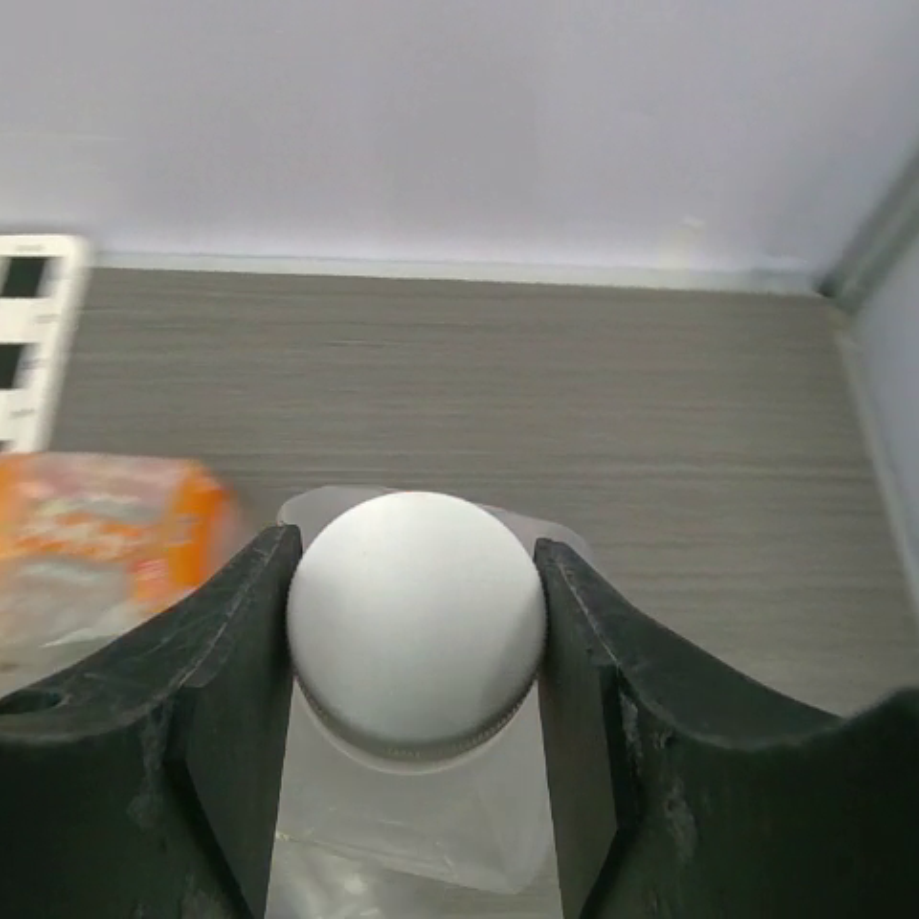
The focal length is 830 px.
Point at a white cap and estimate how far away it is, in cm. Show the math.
Location: (414, 594)
Edges: (416, 493), (416, 757)
Apparent size = 757 − 493 = 264 px
Physical size ≈ 3.9 cm
Depth = focal length × physical size / apparent size = 830 × 3.9 / 264 = 12.3 cm
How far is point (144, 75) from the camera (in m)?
0.474
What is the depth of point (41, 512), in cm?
41.6
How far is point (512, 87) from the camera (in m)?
0.480
